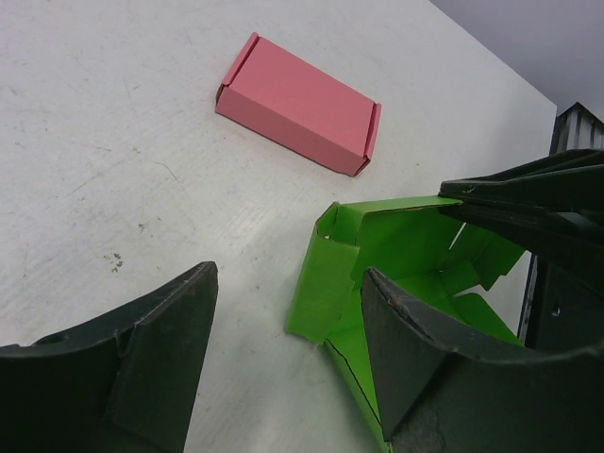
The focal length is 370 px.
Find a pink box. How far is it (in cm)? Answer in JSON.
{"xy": [271, 92], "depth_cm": 28.9}
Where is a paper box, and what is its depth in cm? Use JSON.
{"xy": [437, 257], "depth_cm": 27.8}
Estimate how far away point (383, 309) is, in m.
0.107
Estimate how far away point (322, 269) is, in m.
0.192
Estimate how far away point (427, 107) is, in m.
0.426
